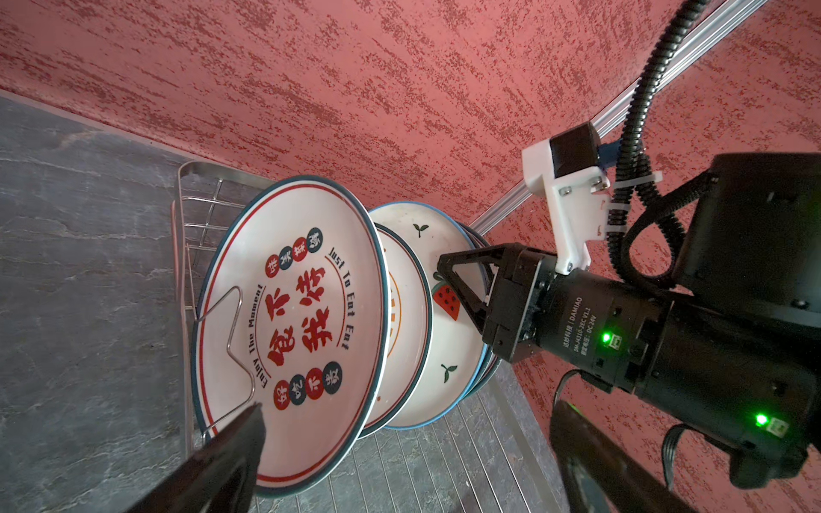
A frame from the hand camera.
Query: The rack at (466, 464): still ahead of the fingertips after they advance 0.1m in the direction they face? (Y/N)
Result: Y
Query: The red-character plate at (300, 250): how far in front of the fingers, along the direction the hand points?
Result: Roughly 14.5cm
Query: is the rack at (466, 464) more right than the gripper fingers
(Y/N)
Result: Y
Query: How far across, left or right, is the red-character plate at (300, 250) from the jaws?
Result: Left 8.2cm
